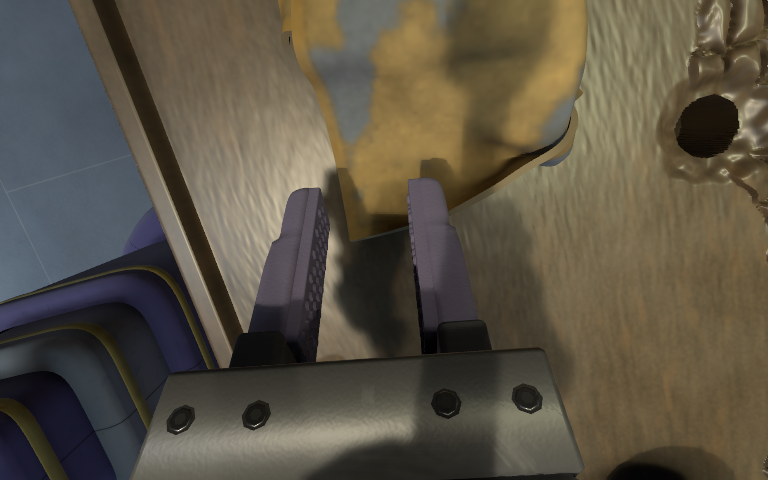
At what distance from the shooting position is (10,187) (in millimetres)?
936

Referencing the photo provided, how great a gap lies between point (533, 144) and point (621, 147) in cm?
4.1

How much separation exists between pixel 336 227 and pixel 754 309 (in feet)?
0.574

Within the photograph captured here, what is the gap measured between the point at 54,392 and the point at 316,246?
39.0 centimetres

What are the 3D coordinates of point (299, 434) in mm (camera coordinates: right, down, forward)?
(-13, 31, 62)

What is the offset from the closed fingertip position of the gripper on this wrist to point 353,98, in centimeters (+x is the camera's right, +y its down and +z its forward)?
(-0.5, -3.7, 0.7)

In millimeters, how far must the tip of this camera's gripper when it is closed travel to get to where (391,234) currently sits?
31

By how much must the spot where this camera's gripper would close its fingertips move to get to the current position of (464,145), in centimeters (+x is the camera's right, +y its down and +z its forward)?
(3.6, -2.3, 1.7)

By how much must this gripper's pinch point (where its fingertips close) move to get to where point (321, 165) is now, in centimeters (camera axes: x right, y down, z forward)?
(-1.9, -1.7, 2.3)

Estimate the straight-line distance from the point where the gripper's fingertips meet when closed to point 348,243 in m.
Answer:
0.034

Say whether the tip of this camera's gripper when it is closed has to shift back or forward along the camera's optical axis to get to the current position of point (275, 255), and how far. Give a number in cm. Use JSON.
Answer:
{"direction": "back", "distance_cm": 2.6}

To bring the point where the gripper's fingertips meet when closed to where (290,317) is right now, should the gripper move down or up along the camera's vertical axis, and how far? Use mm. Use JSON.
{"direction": "down", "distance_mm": 31}

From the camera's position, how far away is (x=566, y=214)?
15.4cm

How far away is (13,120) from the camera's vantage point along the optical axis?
2.949 feet

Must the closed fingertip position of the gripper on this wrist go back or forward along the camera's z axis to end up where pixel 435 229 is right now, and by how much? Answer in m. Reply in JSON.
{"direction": "back", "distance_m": 0.025}

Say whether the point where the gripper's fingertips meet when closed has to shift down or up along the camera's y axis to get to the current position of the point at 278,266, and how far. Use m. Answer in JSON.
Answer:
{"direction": "down", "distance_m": 0.019}

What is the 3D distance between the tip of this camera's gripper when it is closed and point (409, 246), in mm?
37

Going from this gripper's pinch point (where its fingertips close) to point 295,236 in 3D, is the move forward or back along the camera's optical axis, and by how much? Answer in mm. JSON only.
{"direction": "back", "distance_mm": 21}

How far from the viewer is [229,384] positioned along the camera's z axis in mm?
69

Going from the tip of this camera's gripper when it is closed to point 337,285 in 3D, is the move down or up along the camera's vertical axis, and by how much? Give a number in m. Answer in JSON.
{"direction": "down", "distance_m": 0.032}
